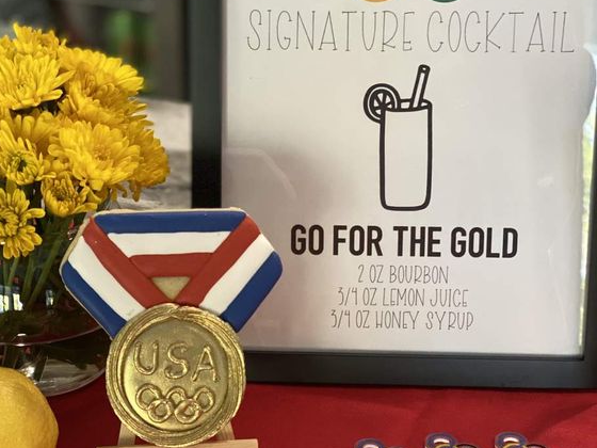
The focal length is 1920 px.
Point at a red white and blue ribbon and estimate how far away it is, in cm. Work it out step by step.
Location: (170, 254)
Opposite edges: (61, 267), (280, 260)
Size in pixels = √((280 - 61)² + (267 - 260)²) = 219 px
Real size ≈ 9.2 cm
Depth = focal length · real size / size in pixels = 1920 · 9.2 / 219 = 80.7 cm
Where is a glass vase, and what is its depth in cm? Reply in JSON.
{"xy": [10, 314], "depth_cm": 85.0}
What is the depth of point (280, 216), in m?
0.883
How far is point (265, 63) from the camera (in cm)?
86.7
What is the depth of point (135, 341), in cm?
79.6
